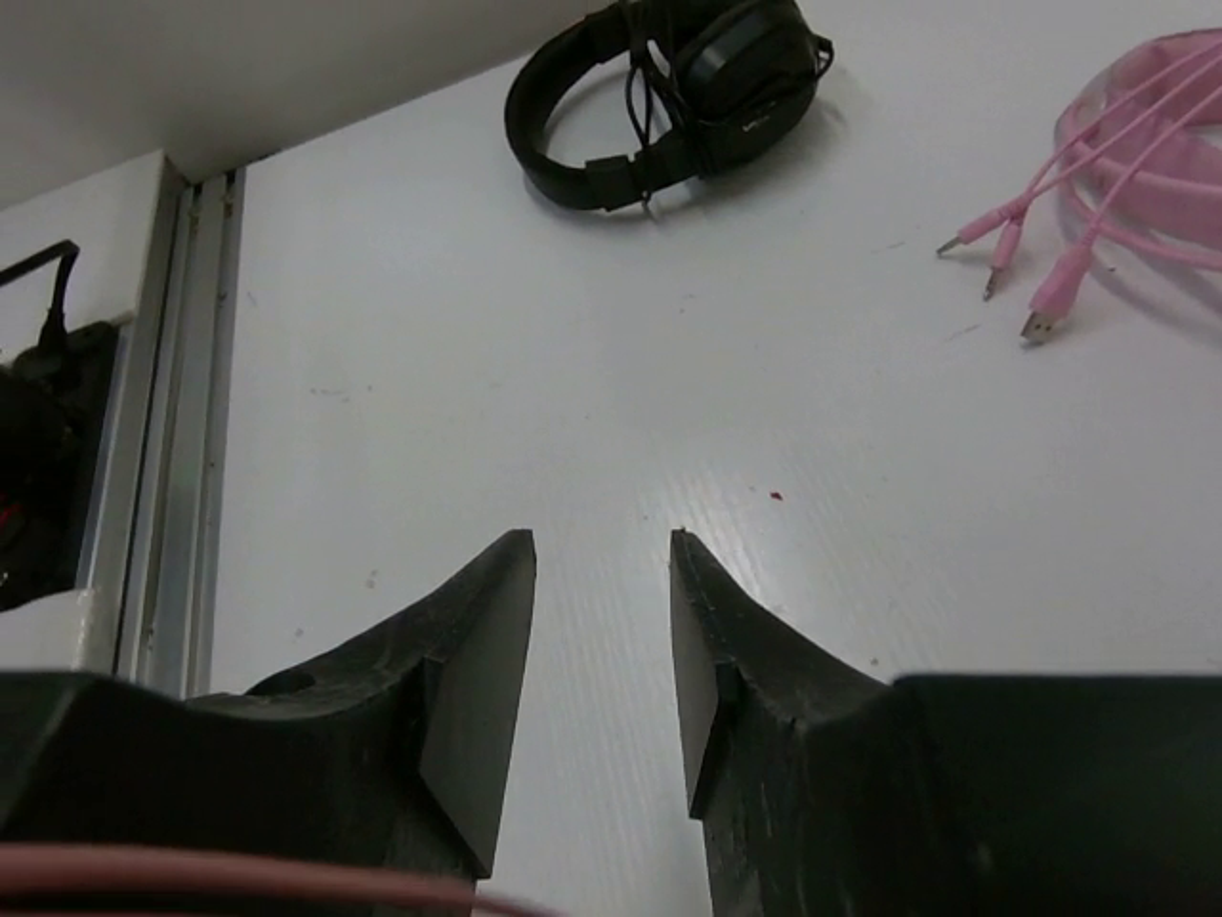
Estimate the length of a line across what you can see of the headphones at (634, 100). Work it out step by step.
Physical size ≈ 18.1 cm
Edge pixels: (510, 146), (815, 34)
Size in pixels = √((815 - 510)² + (146 - 34)²) = 325 px
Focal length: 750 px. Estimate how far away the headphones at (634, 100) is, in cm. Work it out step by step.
Depth = focal length × physical size / size in pixels = 750 × 18.1 / 325 = 41.8 cm
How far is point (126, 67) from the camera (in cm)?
54.6
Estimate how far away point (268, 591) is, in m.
0.36
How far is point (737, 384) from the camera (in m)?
0.35
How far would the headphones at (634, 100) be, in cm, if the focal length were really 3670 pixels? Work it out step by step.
Depth = focal length × physical size / size in pixels = 3670 × 18.1 / 325 = 204.4 cm
